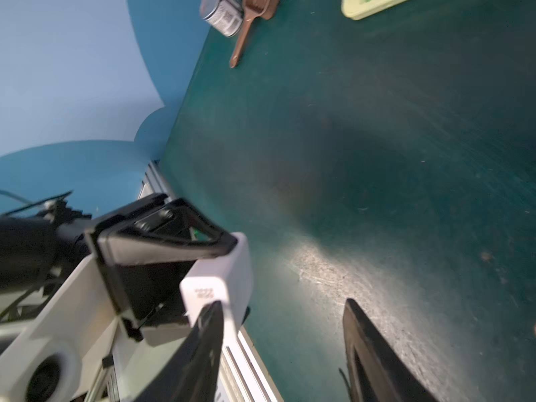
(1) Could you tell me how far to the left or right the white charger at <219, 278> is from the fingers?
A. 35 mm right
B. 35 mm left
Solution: B.
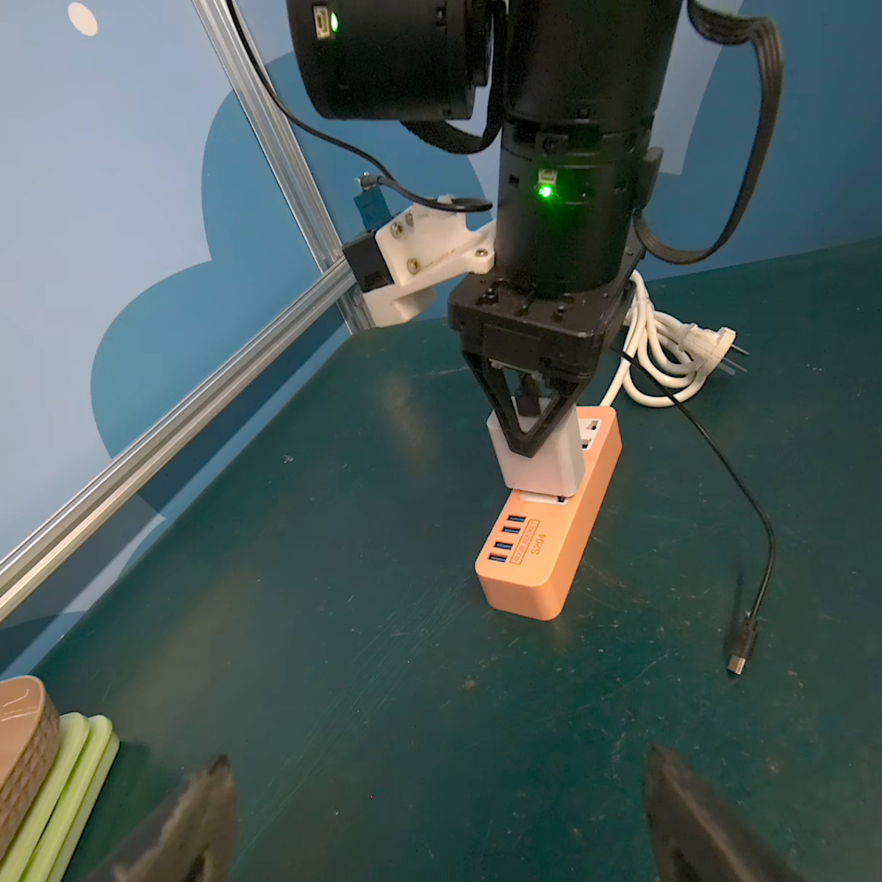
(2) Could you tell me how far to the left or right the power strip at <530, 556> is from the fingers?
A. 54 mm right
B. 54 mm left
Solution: A.
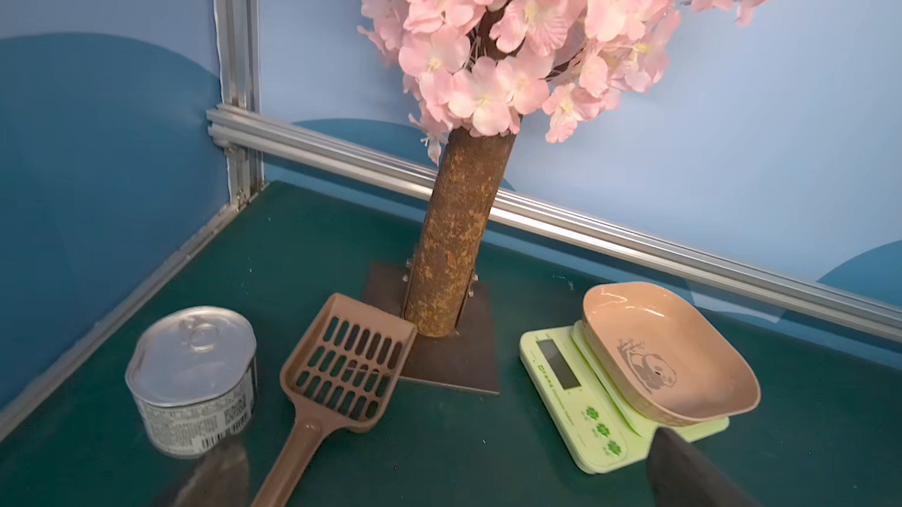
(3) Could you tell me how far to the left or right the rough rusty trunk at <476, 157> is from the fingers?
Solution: 20 mm right.
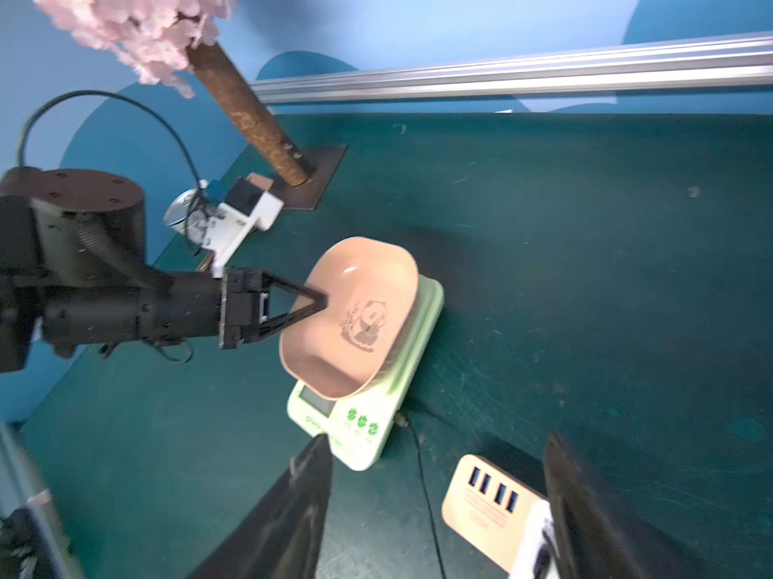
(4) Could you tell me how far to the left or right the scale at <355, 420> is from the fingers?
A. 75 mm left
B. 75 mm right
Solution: A.
